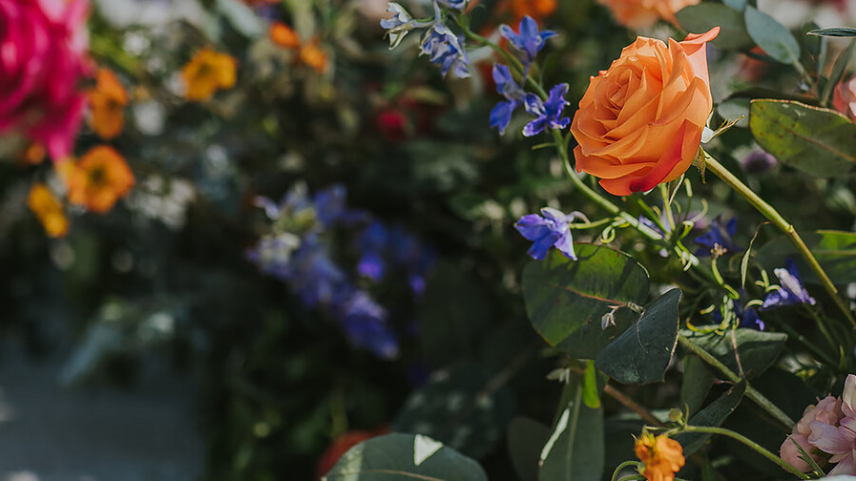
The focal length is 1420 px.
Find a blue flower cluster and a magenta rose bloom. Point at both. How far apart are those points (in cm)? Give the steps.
Blue flower cluster: pixel (324, 272), depth ~ 61.3 cm
Magenta rose bloom: pixel (20, 48), depth ~ 65.0 cm
Difference in the image plane ~ 17.4 cm
Depth difference = 65.0 - 61.3 = 3.7 cm
Total distance = sqrt(difference in the image plane**2 + depth difference**2) = sqrt(17.4**2 + 3.7**2) = 17.8 cm
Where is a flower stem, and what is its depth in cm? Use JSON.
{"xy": [782, 226], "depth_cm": 45.6}
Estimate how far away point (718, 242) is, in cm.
52.2
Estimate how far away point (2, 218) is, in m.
0.847
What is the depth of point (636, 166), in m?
0.449
